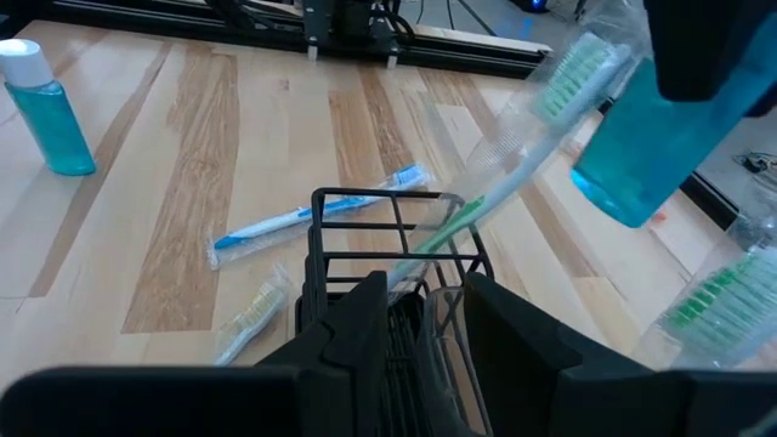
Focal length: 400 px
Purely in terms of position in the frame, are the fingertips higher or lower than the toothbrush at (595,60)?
lower
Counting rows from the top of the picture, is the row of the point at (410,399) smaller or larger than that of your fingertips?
larger
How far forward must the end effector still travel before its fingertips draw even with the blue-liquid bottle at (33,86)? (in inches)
6.3 inches
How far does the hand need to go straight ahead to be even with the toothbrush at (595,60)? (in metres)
0.029 metres
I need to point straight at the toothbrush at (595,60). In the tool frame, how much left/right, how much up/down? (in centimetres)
right: 5.0 centimetres and up: 5.9 centimetres
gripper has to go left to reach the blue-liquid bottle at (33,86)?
yep
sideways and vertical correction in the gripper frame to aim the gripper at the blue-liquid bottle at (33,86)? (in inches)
left: 9.1 inches and up: 1.9 inches
